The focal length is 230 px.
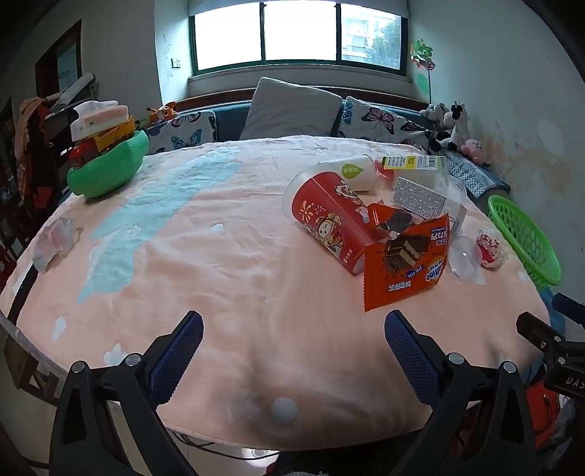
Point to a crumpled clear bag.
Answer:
[55,241]

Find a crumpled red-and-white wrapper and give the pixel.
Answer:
(489, 247)

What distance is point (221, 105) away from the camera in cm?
124.0

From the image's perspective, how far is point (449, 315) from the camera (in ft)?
0.643

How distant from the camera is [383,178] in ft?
1.204

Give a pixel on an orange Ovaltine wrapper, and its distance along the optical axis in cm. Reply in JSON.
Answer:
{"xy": [406, 262], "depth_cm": 19.6}

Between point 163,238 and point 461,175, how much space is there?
1378mm

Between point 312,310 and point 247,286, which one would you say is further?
point 247,286

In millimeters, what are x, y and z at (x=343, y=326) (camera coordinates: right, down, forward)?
(49, 72, 198)

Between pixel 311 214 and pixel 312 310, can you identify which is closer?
pixel 312 310

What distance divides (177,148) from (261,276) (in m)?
1.290

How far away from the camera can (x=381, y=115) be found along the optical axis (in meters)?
1.093

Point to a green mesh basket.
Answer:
(527,240)

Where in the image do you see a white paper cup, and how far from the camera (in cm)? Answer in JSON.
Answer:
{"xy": [356, 172], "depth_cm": 33.0}

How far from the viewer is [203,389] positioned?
154 millimetres

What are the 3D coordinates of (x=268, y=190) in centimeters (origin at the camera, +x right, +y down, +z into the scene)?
(-4.1, -10.3, 38.5)

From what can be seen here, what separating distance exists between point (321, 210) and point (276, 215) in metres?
0.108

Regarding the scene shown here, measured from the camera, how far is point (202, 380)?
0.159m

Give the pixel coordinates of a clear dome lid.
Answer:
[464,256]

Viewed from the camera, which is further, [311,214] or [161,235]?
[161,235]

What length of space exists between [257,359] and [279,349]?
2.1 cm

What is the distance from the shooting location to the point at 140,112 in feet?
3.772

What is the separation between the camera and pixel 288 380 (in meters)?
0.163
